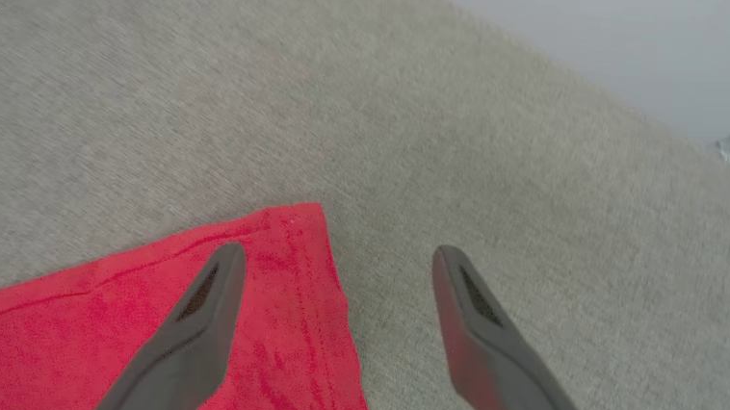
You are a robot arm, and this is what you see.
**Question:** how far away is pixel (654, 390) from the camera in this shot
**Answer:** Approximately 19.7 cm

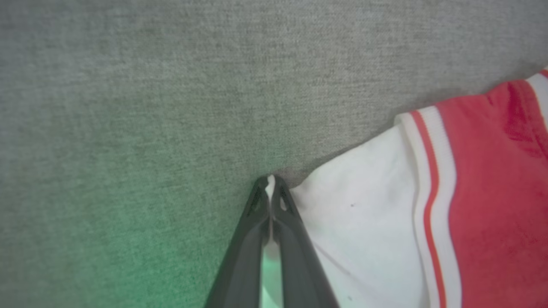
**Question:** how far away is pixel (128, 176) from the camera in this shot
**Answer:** Approximately 7.4 cm

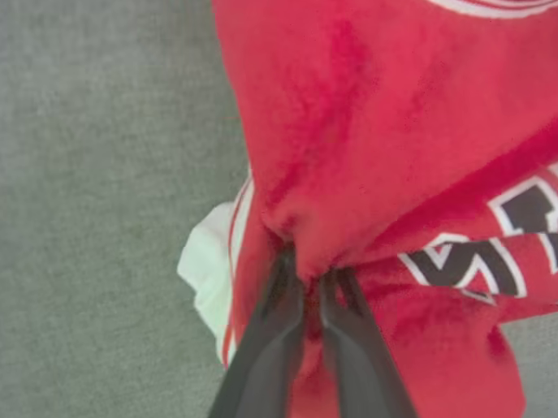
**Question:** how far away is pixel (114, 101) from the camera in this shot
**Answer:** Approximately 12.8 cm

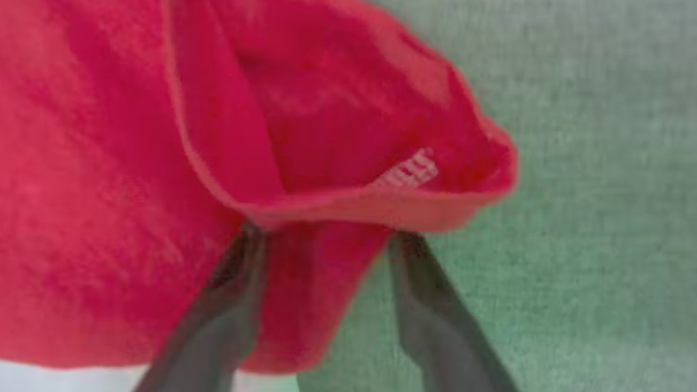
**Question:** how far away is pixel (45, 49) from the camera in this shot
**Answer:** Approximately 10.6 cm

